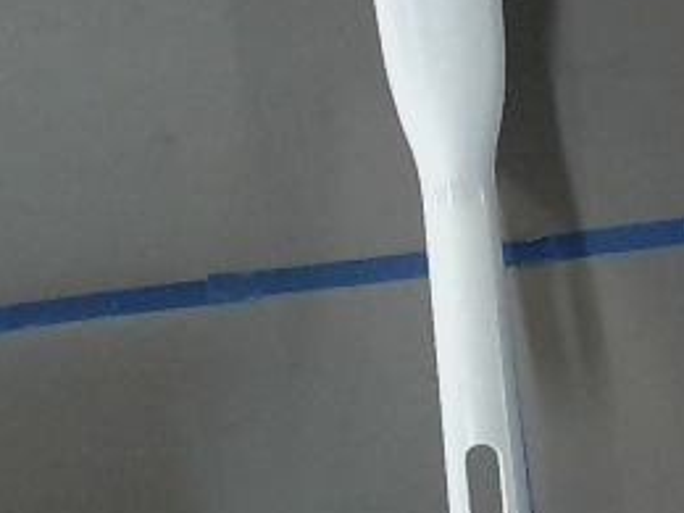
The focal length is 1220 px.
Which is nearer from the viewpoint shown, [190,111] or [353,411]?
[190,111]

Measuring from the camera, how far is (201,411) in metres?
0.469

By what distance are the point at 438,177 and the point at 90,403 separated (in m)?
0.176

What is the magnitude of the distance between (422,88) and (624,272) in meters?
0.118

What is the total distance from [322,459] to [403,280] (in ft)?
0.255

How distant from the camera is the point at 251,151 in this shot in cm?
43.5

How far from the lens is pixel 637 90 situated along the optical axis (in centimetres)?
41.4

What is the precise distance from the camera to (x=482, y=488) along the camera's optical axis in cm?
38.4

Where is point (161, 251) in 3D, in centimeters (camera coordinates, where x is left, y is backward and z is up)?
(6.4, -45.1, 0.2)

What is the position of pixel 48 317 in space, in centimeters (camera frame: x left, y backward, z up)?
(10.6, -46.3, -2.1)

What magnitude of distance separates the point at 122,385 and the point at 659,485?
0.670 feet

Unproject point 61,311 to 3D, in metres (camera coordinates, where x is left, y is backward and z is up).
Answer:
(0.101, -0.462, -0.019)

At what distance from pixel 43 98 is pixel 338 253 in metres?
0.117

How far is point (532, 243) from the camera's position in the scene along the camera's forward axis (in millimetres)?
435

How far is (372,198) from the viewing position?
1.430 ft

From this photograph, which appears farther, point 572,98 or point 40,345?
point 40,345

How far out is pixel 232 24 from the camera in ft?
1.384

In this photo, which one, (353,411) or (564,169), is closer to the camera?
(564,169)

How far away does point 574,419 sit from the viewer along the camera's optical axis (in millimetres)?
455

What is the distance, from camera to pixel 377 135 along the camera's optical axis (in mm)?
428

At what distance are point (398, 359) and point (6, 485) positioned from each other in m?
0.158
